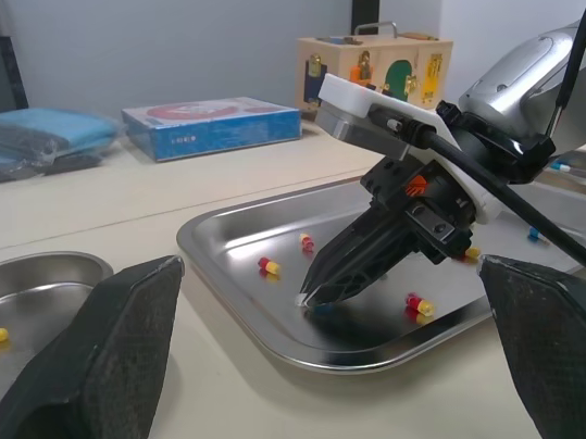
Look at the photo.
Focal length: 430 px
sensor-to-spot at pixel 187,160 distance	58.8 cm.
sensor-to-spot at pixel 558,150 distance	22.8 cm.
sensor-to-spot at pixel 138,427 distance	7.2 cm.
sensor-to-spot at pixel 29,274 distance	28.9 cm.
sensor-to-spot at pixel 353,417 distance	19.1 cm.
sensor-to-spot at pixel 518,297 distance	8.6 cm.
